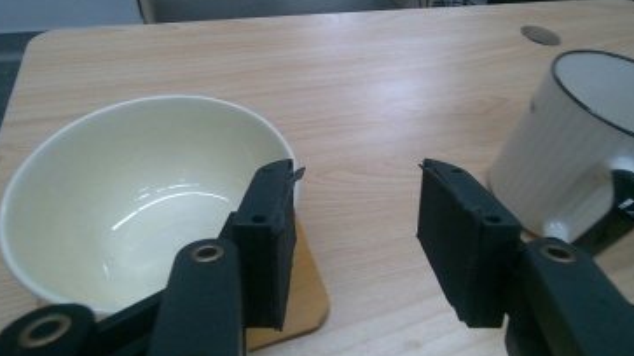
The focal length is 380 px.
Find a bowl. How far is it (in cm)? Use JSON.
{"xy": [140, 196], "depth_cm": 21.6}
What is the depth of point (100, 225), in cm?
19.7
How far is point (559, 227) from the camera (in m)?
0.23
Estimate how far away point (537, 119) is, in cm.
22.0
